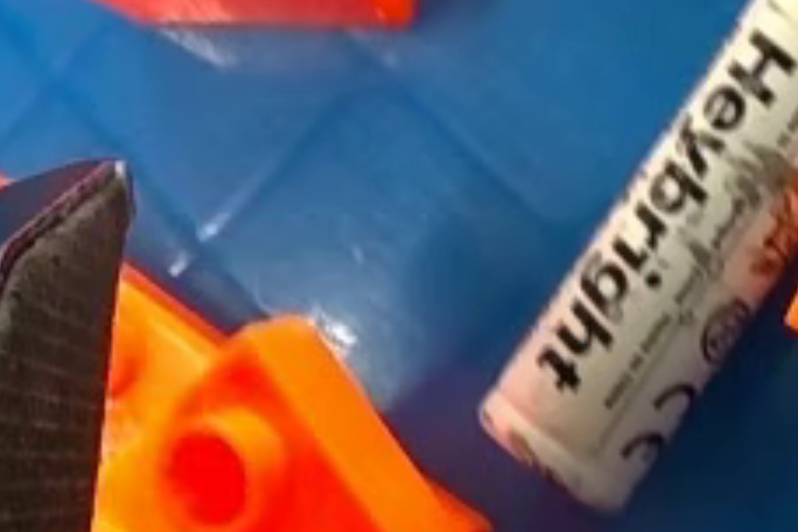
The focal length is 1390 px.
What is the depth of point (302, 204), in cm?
14.3
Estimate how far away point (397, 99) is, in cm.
14.2
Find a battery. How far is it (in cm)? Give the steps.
Location: (761, 145)
Endpoints: (636, 172), (781, 269)
Apparent size = sqrt((781 - 636)^2 + (269 - 172)^2) = 174 px
Actual size: about 1.4 cm
Distance = focal length * actual size / apparent size = 1390 * 1.4 / 174 = 11.2 cm
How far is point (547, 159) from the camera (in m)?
0.134
